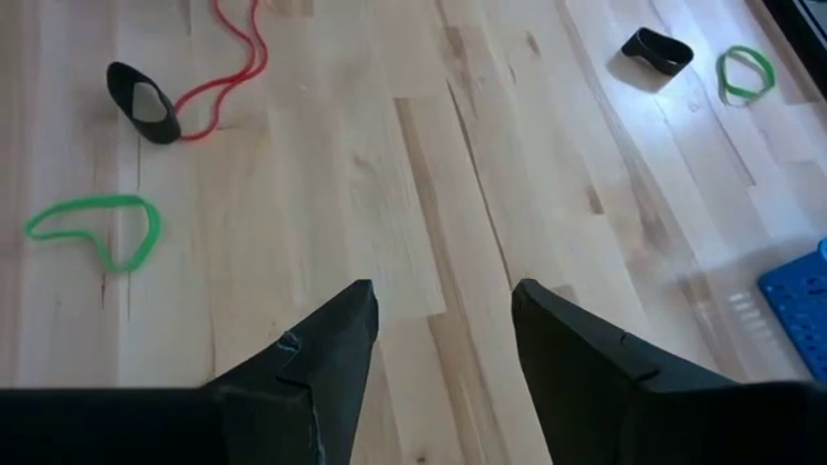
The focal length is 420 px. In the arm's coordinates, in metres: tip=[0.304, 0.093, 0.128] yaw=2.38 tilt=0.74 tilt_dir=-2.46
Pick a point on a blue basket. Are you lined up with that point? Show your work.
Blue basket: pixel (794, 284)
Going straight down, the gripper lands at: (399, 350)
Error right in the picture ≈ 0.256 m
Error up in the picture ≈ 0.043 m
Picture right, in the arm's axes = (cos(yaw), sin(yaw)) = (cos(2.38), sin(2.38)) = (-0.724, 0.690)
Picture up, in the arm's axes = (-sin(yaw), cos(yaw)) = (-0.690, -0.724)
Move = error right × picture right + error up × picture up = 0.256 × (-0.724, 0.690) + 0.043 × (-0.690, -0.724) = (-0.215, 0.146) m
Target = tip + move = (0.304, 0.093) + (-0.215, 0.146) = (0.089, 0.239) m
Length of the move = √((-0.215)² + 0.146²) = 0.260 m
Lined up (within 0.02 m)? 0.260 ≥ 0.02, so no
